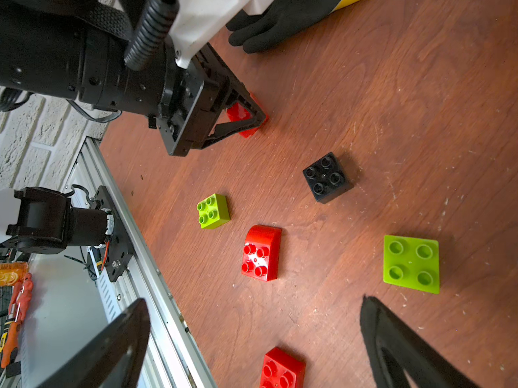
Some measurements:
Q: vertical offset, wrist-cam image, gripper line to the black glove seen at column 307, row 2
In centimetres, please.
A: Up: 14.0 centimeters
Q: How far is the lime green studded brick seen at column 411, row 255 laterally from where the fingertips are? In centimetres, please.
A: Right: 10.3 centimeters
Q: how much to nudge the hand left or right for the black glove seen at column 307, row 2
In centimetres, please.
A: Right: 5.2 centimeters
